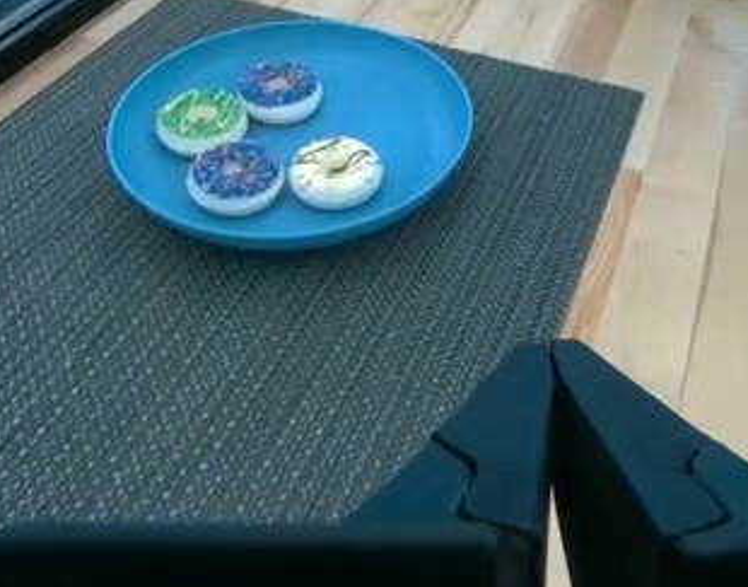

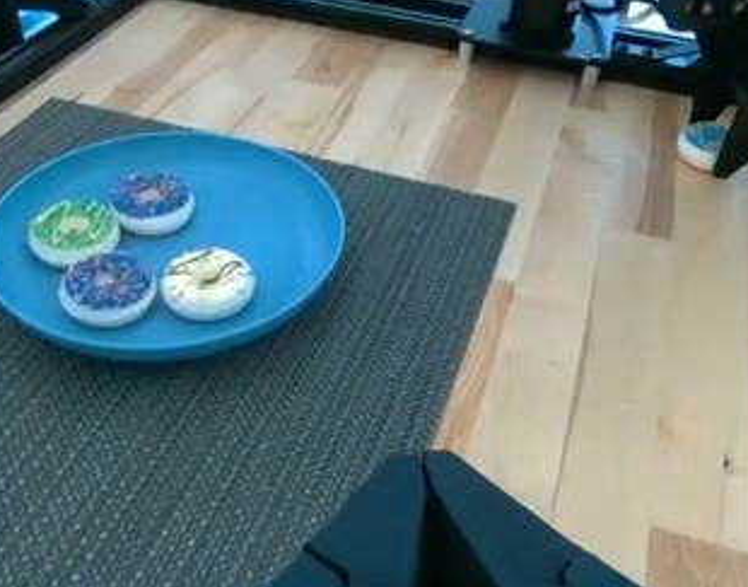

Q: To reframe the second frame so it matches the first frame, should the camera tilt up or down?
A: down
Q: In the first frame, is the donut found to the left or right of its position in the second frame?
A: right
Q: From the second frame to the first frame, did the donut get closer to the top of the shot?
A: yes
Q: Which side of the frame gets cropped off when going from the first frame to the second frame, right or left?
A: left
